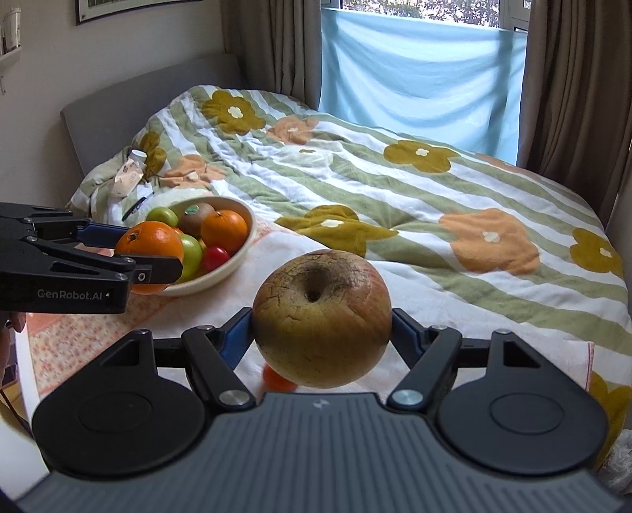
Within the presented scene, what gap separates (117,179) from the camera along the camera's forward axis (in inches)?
34.15

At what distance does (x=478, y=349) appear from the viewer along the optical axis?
80 mm

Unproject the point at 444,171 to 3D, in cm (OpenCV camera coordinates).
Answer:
(42.7, -24.2, 91.6)

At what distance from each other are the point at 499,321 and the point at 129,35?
1.75 metres

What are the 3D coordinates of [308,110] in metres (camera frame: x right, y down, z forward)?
(-0.055, -0.710, 1.474)

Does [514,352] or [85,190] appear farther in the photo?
[85,190]

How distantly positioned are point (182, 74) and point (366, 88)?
1013 millimetres

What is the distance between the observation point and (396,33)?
1176 mm

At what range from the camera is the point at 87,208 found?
95.0cm

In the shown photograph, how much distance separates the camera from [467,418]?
0.05m

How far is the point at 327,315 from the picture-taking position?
109 millimetres

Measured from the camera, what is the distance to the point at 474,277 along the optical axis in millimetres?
588

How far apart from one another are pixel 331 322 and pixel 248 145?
1.17 metres

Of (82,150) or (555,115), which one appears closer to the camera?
(555,115)

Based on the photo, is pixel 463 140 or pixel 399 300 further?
pixel 463 140

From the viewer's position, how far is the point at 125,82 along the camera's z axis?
1.02 meters

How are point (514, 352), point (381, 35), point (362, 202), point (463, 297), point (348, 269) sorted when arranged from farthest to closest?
point (381, 35) > point (362, 202) > point (463, 297) > point (348, 269) > point (514, 352)

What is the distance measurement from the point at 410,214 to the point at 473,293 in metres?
0.29

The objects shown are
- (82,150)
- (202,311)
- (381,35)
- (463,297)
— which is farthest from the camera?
(381,35)

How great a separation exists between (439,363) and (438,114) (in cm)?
152.7

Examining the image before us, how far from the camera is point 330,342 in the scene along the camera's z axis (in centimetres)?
10.6

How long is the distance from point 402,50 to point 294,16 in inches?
23.66

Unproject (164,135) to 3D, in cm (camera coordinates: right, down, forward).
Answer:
(-65.4, -45.1, 106.7)
